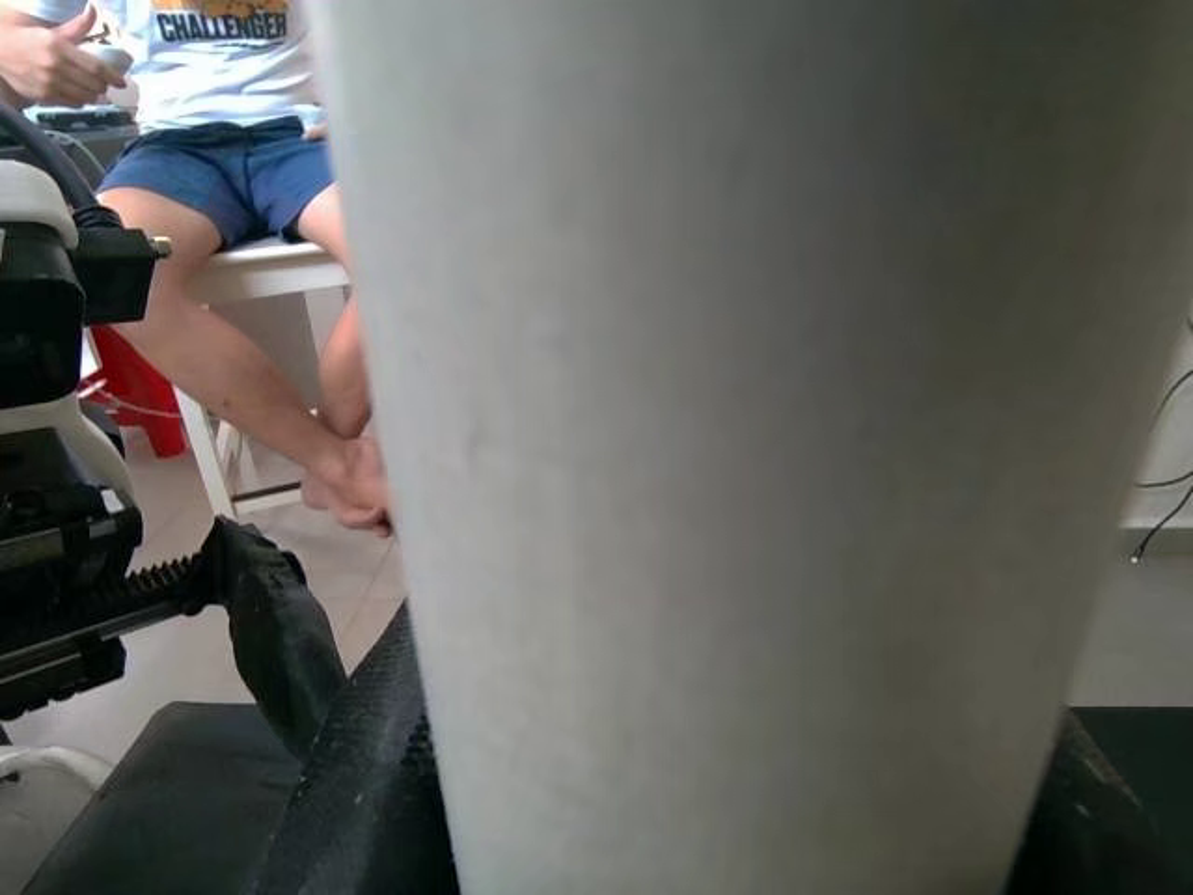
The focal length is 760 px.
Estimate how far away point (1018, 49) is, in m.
0.039
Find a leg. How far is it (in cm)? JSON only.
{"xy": [746, 409], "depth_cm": 4.6}
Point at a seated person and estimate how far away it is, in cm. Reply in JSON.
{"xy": [224, 187], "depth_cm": 94.5}
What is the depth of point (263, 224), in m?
0.969
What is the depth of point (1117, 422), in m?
0.050
